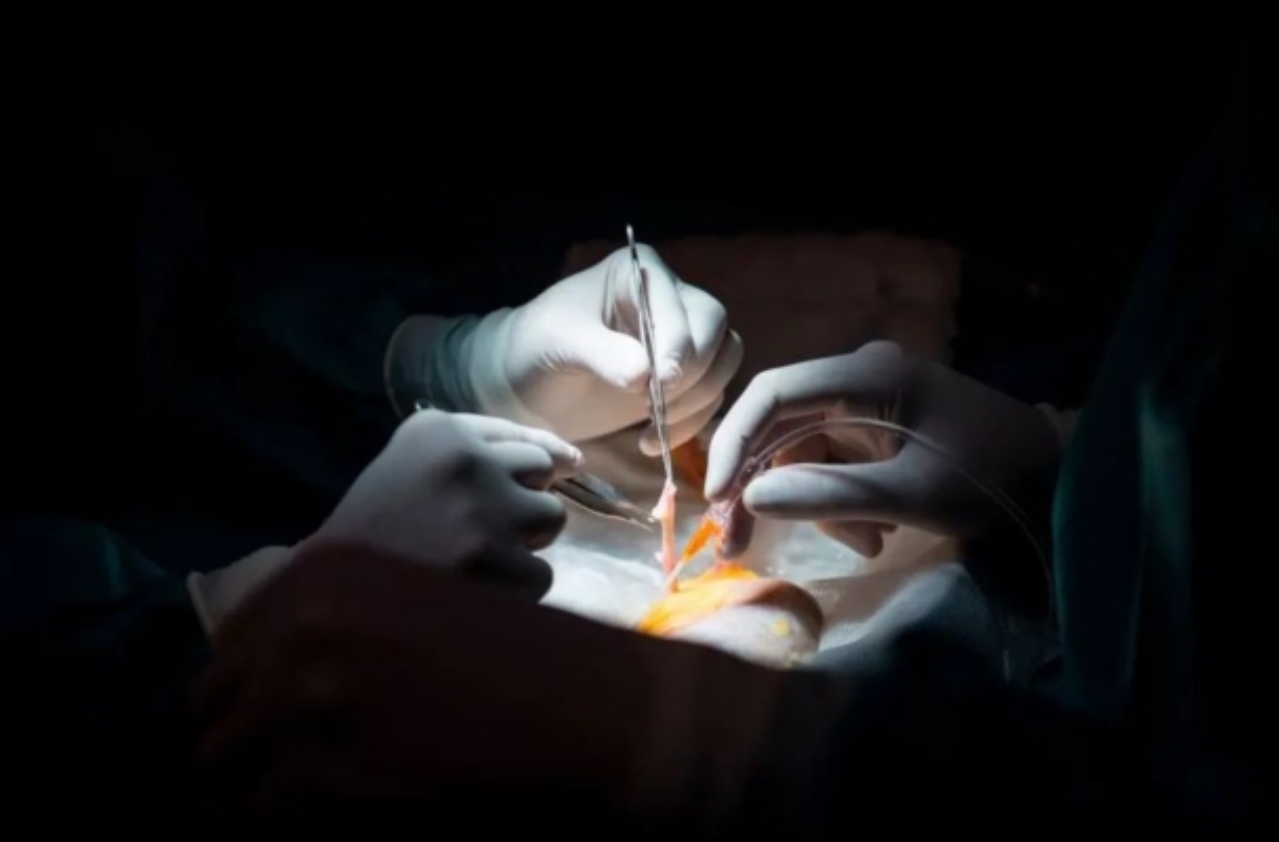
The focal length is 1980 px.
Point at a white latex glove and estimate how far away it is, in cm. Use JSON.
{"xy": [436, 508], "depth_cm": 85.7}
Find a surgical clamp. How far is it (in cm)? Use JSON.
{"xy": [651, 350], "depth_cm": 94.8}
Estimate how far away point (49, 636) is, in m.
0.796
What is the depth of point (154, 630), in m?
0.807
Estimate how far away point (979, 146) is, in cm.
99.5
